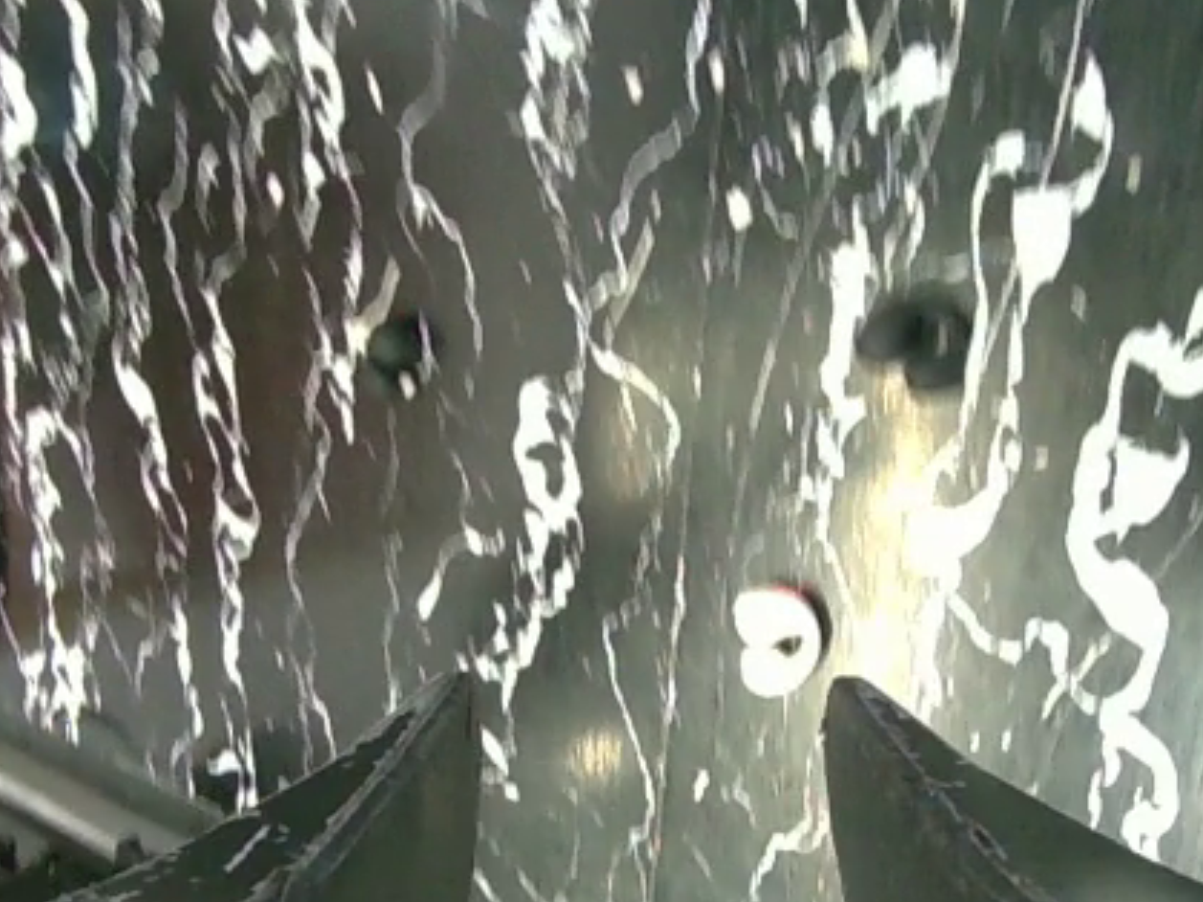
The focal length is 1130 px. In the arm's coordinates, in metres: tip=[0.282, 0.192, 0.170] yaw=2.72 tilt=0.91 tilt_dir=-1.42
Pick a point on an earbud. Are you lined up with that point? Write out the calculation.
Earbud: pixel (779, 639)
Going straight down, the gripper lands at: (1010, 549)
Error right in the image ≈ -0.061 m
Error up in the image ≈ -0.028 m
Image right, in the arm's axes = (cos(yaw), sin(yaw)) = (cos(2.72), sin(2.72)) = (-0.912, 0.409)
Image up, in the arm's axes = (-sin(yaw), cos(yaw)) = (-0.409, -0.912)
Move = error right × image right + error up × image up = -0.061 × (-0.912, 0.409) + (-0.028) × (-0.409, -0.912) = (0.067, 0.001) m
New position = tip + move = (0.282, 0.192) + (0.067, 0.001) = (0.349, 0.193) m
Length of the move = √(0.067² + 0.001²) = 0.067 m
Lined up (within 0.02 m)? 0.067 ≥ 0.02, so no
